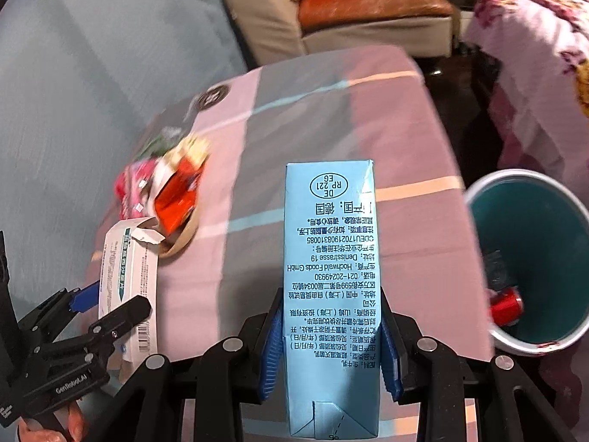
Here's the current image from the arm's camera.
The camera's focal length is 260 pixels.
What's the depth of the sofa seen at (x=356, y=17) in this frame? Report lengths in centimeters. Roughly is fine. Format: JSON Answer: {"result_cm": 78}
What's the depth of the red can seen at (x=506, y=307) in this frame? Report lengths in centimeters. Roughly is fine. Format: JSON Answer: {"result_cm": 33}
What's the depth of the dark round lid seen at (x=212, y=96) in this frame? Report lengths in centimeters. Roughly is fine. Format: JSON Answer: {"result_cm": 45}
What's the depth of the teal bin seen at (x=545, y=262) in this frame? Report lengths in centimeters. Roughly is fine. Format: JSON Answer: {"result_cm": 33}
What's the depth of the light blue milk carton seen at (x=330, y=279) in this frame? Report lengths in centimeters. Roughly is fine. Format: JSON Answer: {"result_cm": 10}
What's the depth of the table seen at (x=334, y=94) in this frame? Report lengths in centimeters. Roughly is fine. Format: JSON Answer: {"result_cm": 34}
